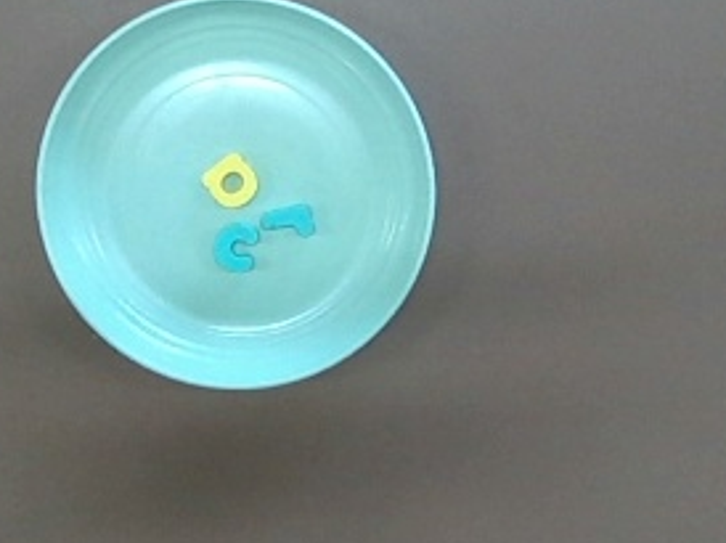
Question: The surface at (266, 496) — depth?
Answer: Approximately 562 mm.

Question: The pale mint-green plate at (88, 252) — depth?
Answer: Approximately 519 mm.

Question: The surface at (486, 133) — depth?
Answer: Approximately 535 mm.

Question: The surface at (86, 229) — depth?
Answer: Approximately 518 mm.

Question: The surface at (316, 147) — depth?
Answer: Approximately 523 mm.

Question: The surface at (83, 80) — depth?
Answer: Approximately 495 mm.

